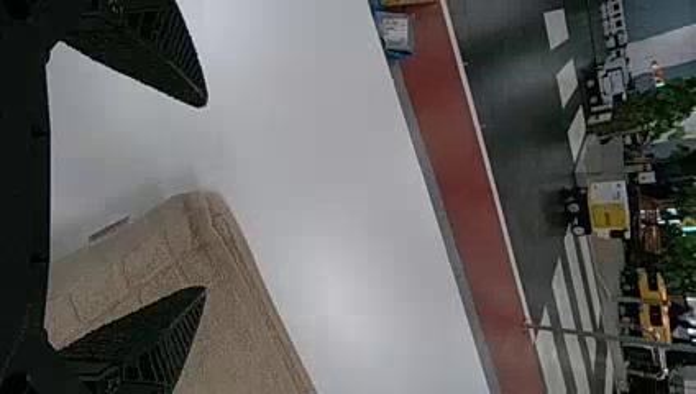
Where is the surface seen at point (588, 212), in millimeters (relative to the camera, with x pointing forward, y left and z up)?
(4852, -3307, -236)

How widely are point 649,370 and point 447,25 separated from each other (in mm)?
7807

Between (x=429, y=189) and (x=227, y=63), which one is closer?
(x=227, y=63)

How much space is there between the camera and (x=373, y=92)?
427 millimetres

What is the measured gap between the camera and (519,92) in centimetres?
380.1

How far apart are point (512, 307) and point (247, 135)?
323.3 cm

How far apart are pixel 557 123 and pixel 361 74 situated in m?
5.655

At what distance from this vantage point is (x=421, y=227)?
0.475 metres

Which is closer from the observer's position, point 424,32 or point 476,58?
point 424,32

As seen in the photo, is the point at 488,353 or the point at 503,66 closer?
the point at 488,353

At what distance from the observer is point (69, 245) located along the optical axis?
0.204 m

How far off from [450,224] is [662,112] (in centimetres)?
739.9

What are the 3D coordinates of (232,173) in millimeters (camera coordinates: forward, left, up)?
(283, 92, 18)

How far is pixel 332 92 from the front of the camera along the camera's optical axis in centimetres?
37.6

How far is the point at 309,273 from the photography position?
33.0cm

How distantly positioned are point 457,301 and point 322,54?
392 mm

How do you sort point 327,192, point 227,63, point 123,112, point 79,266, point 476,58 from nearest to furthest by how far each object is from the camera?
point 79,266, point 123,112, point 227,63, point 327,192, point 476,58

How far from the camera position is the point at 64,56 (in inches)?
8.32

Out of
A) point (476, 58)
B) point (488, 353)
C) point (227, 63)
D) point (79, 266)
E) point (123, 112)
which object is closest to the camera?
point (79, 266)

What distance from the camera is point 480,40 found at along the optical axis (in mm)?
3090

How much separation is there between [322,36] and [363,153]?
0.131 metres

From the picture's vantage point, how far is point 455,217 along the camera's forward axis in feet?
7.717

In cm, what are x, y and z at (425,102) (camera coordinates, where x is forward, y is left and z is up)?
(223.2, -48.8, 58.4)
